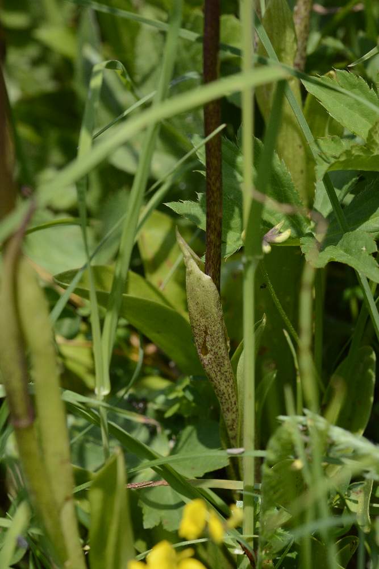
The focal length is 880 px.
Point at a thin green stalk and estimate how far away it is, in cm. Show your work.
Location: (82, 206)
Opposite edges: (93, 66), (104, 459)
Size in pixels = √((104 − 93)² + (459 − 66)²) = 393 px
Actual size ≈ 12.0 cm
Distance from the camera = focal length × actual size / size in pixels = 880 × 12.0 / 393 = 26.9 cm
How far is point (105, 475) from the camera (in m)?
0.240
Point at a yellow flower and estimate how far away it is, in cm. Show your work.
Location: (193, 519)
Opposite edges: (187, 539), (200, 498)
Size in pixels = √((200 − 187)² + (539 − 498)²) = 43 px
Actual size ≈ 1.1 cm
Distance from the camera = focal length × actual size / size in pixels = 880 × 1.1 / 43 = 22.5 cm
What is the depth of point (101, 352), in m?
0.262
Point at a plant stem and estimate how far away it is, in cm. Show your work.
Location: (307, 339)
Opposite edges: (305, 263), (309, 408)
Size in pixels = √((309 − 305)² + (408 − 263)²) = 145 px
Actual size ≈ 3.7 cm
Distance from the camera = focal length × actual size / size in pixels = 880 × 3.7 / 145 = 22.5 cm
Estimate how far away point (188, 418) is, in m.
0.367
